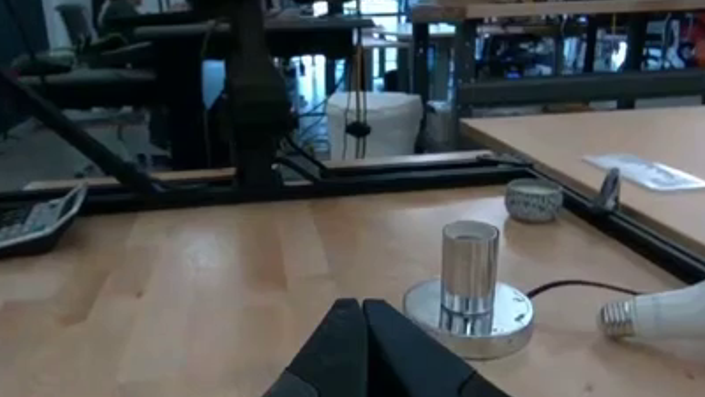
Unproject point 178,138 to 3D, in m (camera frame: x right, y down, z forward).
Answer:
(-0.345, -0.118, 1.116)

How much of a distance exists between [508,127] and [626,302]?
727 mm

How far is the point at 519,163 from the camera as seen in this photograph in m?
0.816

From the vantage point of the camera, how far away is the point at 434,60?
2.574 m

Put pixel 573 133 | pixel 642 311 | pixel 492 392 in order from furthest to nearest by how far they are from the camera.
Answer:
pixel 573 133, pixel 642 311, pixel 492 392

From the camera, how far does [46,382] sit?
0.380 metres

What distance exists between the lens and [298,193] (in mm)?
746

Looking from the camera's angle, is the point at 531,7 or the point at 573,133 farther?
the point at 531,7

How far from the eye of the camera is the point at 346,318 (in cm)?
9.5

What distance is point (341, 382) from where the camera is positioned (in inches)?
2.79

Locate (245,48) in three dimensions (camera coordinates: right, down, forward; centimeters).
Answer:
(-13.3, -18.5, 70.9)

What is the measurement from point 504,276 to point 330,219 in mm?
222

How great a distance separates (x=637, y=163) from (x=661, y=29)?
1982 mm

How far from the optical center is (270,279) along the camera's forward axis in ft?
1.726

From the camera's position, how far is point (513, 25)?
249.5cm

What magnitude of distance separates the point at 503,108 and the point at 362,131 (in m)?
1.119

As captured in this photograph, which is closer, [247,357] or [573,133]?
[247,357]

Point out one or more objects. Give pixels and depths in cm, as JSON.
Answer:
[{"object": "socket", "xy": [471, 302], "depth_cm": 42.2}]
